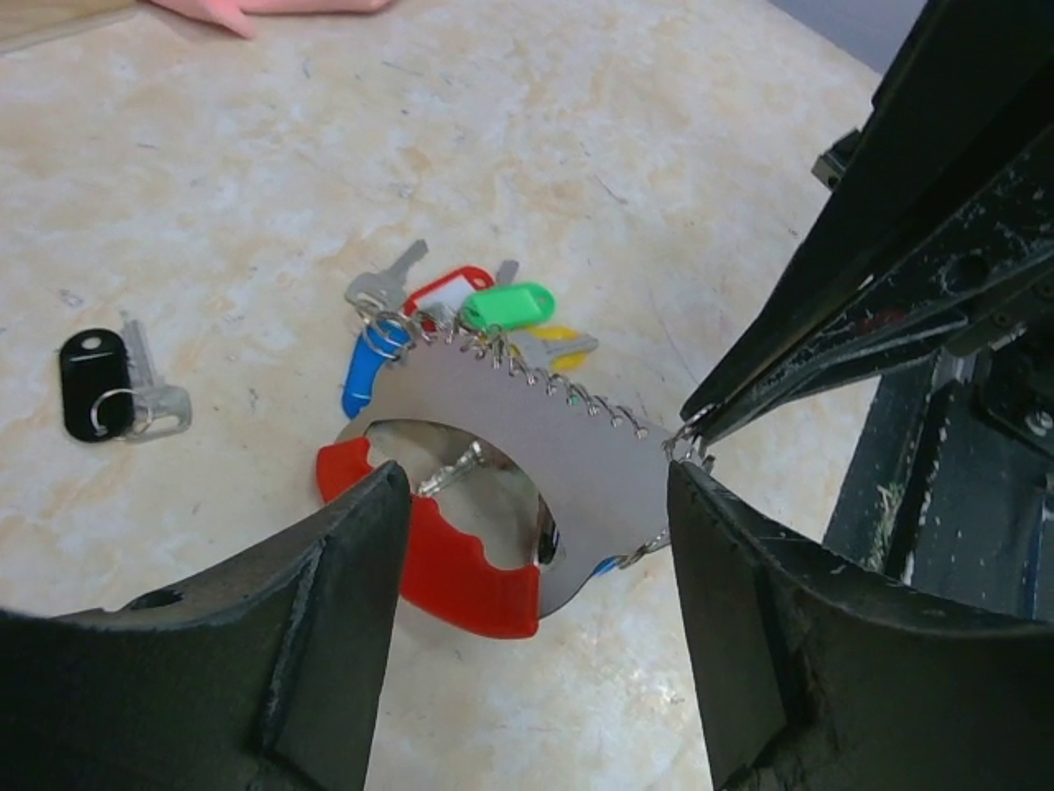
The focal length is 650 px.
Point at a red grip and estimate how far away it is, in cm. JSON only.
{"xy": [448, 575], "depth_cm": 18.5}
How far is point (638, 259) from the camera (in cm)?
35.5
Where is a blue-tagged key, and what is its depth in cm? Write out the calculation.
Position in the image: (364, 366)
Opposite edges: (343, 401), (393, 324)
Apparent span = sqrt((393 - 343)**2 + (401 - 324)**2) = 92 px
Real span ~ 3.8 cm
Depth = focal length * real span / apparent span = 650 * 3.8 / 92 = 26.8 cm
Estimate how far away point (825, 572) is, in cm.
8.5
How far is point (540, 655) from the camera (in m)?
0.233
